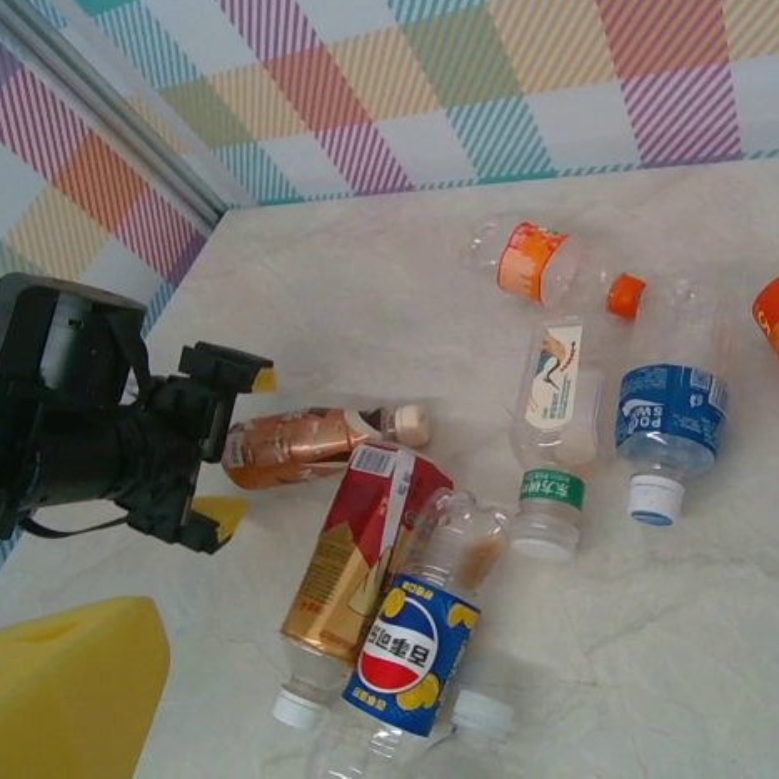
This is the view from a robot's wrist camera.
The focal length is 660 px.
<question>Is it true or false that the Pepsi bottle at (384, 716) lies on the side of the blue-labelled bottle at (674, 391) opposite the left?</question>
<answer>False.</answer>
<question>Which has less clearance from the photo's top edge, the Pepsi bottle at (384, 716) or the blue-labelled bottle at (674, 391)?</question>
<answer>The blue-labelled bottle.</answer>
